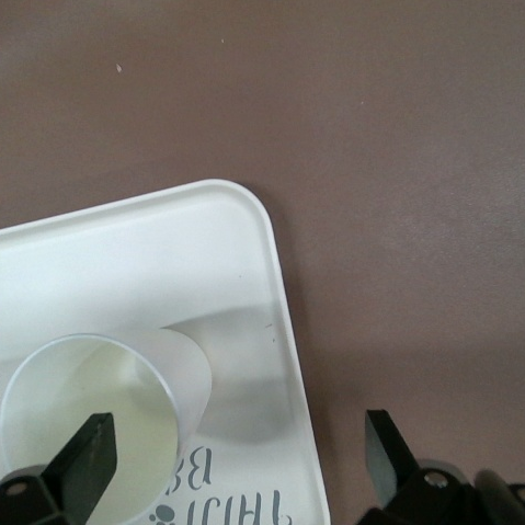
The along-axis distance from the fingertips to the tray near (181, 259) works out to 8.8 cm.
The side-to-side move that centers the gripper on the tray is 3.8 cm left.
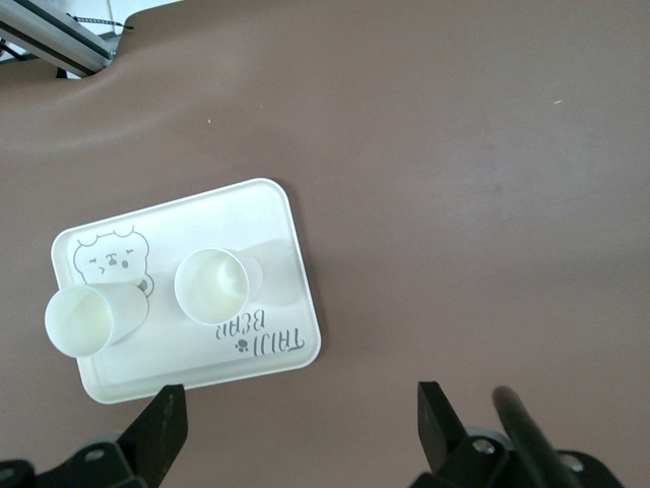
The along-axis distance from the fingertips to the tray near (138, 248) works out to 32.0 cm.
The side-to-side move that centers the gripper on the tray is 21.7 cm left.
